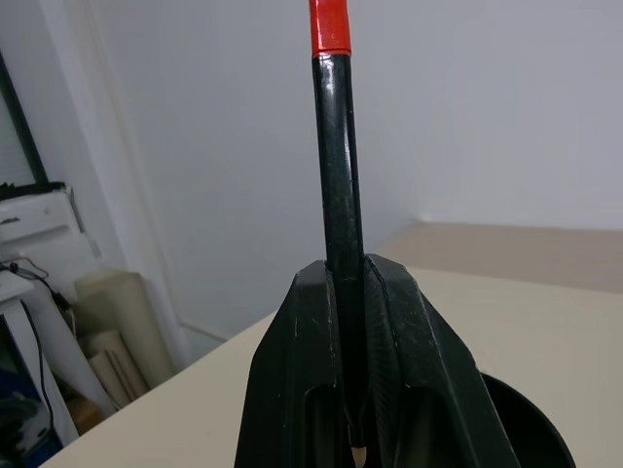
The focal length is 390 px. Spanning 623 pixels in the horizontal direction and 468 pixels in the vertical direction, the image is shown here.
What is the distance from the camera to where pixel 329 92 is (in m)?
0.09

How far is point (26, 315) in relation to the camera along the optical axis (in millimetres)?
905

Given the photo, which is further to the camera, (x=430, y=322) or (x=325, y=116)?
(x=325, y=116)

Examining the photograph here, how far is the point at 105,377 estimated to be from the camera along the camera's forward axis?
3.515ft

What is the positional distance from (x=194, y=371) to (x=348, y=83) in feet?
1.19

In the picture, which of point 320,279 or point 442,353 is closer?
point 442,353

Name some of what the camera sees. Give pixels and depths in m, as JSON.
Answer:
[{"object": "red cap", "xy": [330, 28], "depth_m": 0.093}]

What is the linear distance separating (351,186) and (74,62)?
3.958ft

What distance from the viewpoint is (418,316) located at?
0.228ft

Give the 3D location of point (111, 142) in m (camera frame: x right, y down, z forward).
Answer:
(-0.574, -0.270, 1.087)

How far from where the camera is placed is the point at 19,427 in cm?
87.1

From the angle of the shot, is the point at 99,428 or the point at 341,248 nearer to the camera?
the point at 341,248

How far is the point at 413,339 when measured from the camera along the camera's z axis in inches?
2.53

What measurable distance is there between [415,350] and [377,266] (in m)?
0.03

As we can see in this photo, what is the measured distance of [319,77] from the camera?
3.64 inches

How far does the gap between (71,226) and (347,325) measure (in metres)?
1.38

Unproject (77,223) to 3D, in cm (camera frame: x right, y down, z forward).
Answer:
(-76.7, -4.4, 124.0)

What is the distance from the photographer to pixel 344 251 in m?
0.09
